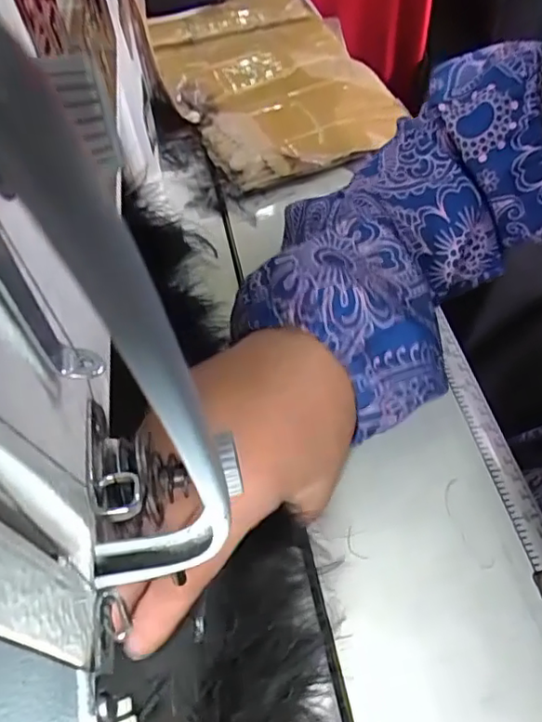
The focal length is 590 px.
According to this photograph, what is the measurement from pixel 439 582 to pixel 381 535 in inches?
1.24

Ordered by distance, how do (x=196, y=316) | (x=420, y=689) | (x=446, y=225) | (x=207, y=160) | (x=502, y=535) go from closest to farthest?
1. (x=420, y=689)
2. (x=502, y=535)
3. (x=446, y=225)
4. (x=196, y=316)
5. (x=207, y=160)

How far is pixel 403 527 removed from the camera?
0.259 meters

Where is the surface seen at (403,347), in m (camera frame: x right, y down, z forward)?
(0.055, -0.005, 0.240)

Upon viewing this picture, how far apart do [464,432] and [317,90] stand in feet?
0.987

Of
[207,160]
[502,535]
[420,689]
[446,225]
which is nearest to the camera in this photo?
[420,689]

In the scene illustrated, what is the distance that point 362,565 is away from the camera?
9.89 inches

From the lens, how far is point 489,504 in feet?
0.865

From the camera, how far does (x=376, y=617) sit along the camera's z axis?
238 millimetres

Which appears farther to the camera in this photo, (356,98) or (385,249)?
(356,98)

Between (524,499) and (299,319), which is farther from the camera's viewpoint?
(524,499)

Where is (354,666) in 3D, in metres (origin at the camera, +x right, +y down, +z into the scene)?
(0.034, 0.123, 0.228)

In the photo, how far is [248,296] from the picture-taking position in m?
0.260

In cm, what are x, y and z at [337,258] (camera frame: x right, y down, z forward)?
(2.8, -4.3, 24.8)

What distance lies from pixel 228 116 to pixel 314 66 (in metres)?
0.096

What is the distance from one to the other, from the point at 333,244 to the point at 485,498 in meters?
0.136

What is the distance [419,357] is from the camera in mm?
241

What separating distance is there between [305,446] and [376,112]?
0.315m

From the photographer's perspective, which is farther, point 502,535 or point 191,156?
point 191,156

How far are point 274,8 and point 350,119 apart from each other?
16.9cm

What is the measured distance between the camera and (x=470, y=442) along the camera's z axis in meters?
0.285

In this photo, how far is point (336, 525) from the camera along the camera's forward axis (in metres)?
0.264

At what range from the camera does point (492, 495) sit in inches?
10.50
